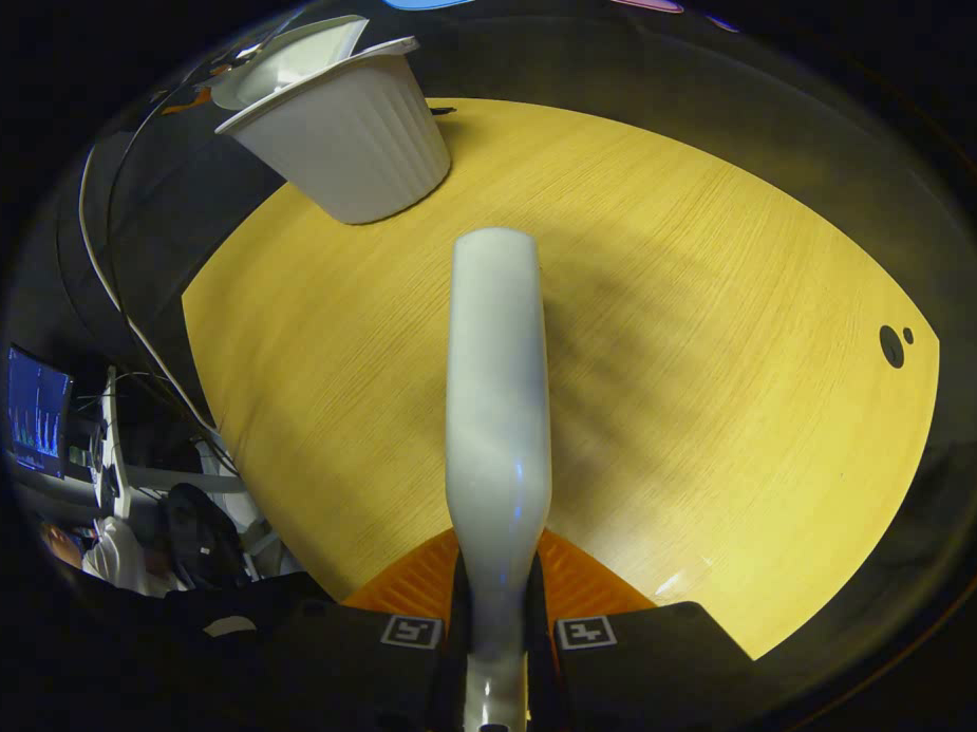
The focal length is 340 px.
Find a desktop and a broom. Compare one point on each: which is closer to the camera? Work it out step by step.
Desktop: at (714, 370), depth: about 23.1 cm
Broom: at (498, 401), depth: about 10.6 cm
Compare the depths: 10.6 < 23.1
Closer: broom
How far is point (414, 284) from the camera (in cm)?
30.1
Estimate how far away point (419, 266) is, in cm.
30.5
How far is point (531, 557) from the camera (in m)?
0.105
